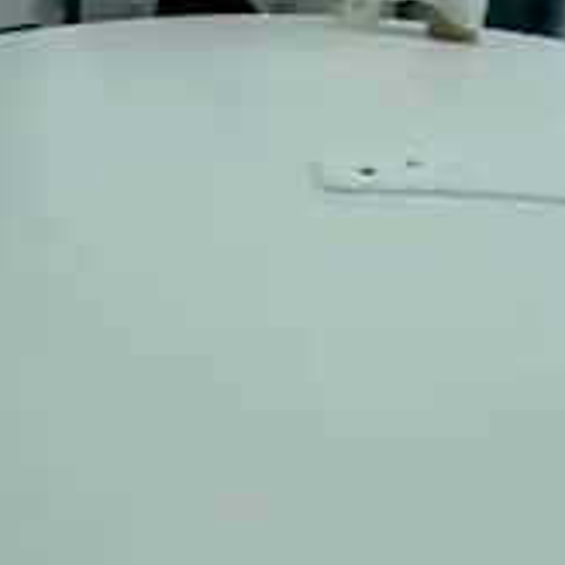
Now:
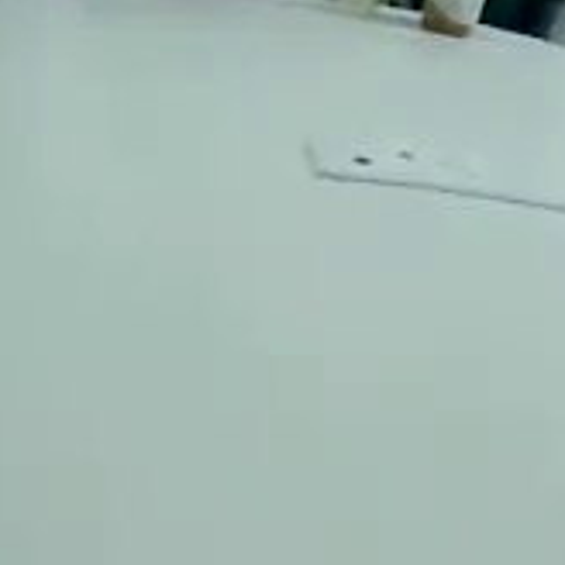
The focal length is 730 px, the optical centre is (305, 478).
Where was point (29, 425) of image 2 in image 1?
[42, 454]
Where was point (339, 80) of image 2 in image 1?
[346, 96]
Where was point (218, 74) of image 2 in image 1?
[225, 99]
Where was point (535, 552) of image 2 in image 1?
[552, 548]
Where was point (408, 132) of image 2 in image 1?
[416, 141]
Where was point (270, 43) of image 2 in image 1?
[276, 65]
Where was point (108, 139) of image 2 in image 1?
[117, 172]
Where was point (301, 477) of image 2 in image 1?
[310, 487]
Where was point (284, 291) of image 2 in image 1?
[292, 306]
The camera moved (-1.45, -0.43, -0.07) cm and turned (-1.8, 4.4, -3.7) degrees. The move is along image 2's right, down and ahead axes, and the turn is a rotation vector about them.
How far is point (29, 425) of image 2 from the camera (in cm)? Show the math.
Match in image 1: (42, 454)
Lens distortion: too large to triangulate
Depth ≈ 22.4 cm
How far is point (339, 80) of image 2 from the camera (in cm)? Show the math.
Match in image 1: (346, 96)
Lens distortion: too large to triangulate
Depth ≈ 53.1 cm
